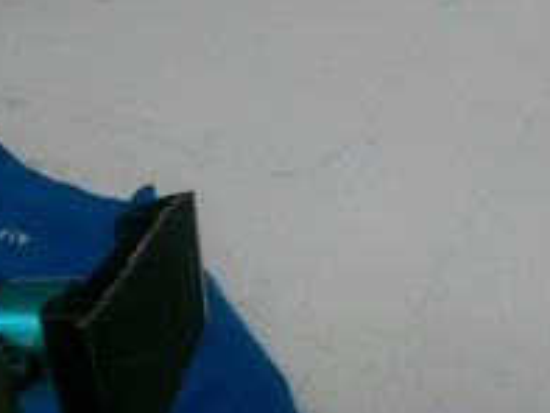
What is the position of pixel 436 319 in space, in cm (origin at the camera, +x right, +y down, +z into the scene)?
(5.6, 3.9, 20.4)

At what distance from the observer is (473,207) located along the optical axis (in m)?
0.235

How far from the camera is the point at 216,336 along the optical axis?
21.6cm

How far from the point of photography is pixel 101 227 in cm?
28.1

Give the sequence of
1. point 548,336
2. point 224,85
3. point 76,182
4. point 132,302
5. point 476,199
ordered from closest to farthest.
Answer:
point 132,302, point 548,336, point 476,199, point 76,182, point 224,85

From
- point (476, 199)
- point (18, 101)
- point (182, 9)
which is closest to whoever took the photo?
point (476, 199)

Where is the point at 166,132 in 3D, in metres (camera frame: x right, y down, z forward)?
(-0.056, -0.039, 0.332)

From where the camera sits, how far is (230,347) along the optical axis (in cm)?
21.1

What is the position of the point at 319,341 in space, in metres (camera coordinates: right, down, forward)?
(0.016, 0.048, 0.212)

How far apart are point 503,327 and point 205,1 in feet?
1.071

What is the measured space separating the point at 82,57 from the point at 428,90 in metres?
0.242

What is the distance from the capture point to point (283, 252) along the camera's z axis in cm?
24.7

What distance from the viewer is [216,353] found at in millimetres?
210

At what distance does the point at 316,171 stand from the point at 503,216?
0.087m

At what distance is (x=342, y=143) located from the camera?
0.286m

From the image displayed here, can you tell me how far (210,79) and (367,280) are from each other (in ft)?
0.595

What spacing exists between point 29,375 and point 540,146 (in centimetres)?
22.7

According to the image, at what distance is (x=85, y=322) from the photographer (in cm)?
7.2

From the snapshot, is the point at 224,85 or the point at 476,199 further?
the point at 224,85

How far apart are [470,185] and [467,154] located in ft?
0.062

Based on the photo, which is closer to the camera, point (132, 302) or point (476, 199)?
point (132, 302)

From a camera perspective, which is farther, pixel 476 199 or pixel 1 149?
pixel 1 149

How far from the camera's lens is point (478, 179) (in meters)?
0.245
